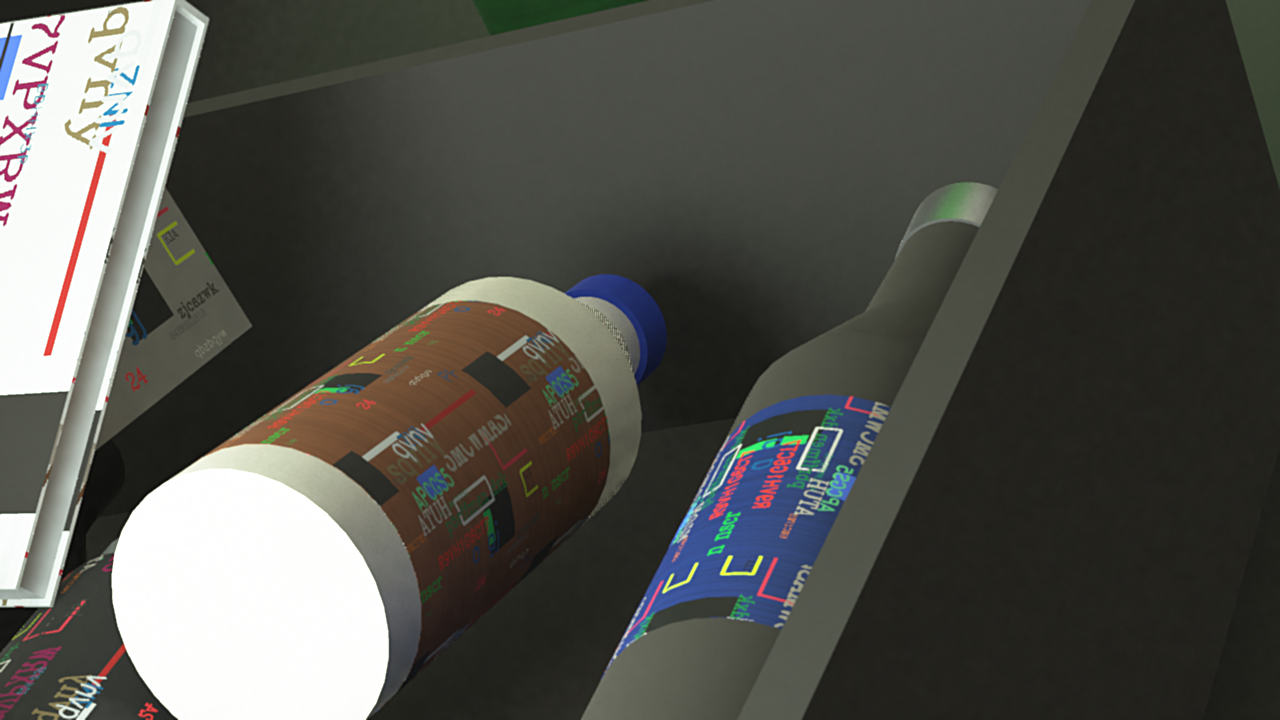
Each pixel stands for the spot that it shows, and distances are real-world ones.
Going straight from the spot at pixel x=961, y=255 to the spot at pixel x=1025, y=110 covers 90 millimeters.
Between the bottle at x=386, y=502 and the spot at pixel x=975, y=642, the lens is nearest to the spot at pixel x=975, y=642.
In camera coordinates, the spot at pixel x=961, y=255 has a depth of 690 millimeters.
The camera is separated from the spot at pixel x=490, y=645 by 772 millimeters.
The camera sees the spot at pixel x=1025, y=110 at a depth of 767 millimeters.
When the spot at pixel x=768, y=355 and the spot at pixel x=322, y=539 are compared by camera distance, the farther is the spot at pixel x=768, y=355.
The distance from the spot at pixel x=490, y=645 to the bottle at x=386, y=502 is 147 millimeters.
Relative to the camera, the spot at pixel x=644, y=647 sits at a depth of 559 millimeters.
